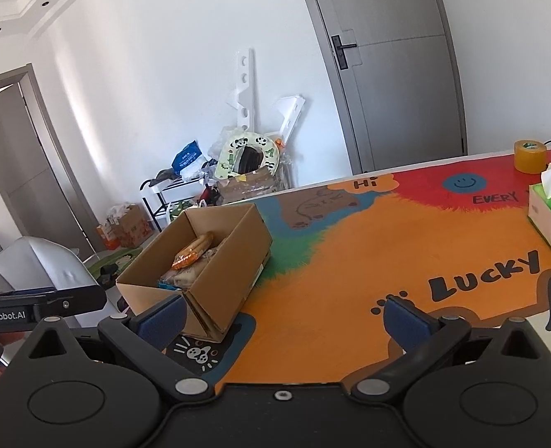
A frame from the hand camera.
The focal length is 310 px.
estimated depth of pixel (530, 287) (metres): 0.3
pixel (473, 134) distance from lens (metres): 1.6
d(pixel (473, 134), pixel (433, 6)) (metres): 0.9
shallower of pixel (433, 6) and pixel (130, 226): pixel (433, 6)
